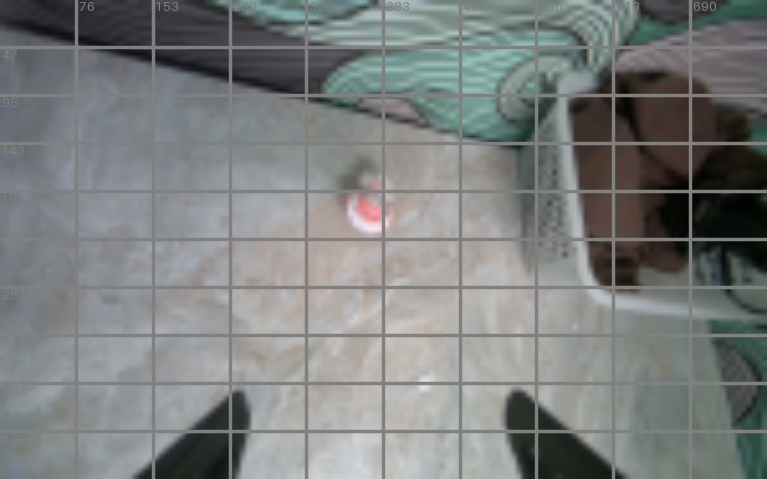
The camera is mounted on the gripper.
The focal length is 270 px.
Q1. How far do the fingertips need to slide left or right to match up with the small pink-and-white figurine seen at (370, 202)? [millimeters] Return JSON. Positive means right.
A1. {"right_mm": -5}

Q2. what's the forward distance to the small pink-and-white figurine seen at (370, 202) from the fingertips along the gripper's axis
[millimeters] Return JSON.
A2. {"estimate_mm": 214}

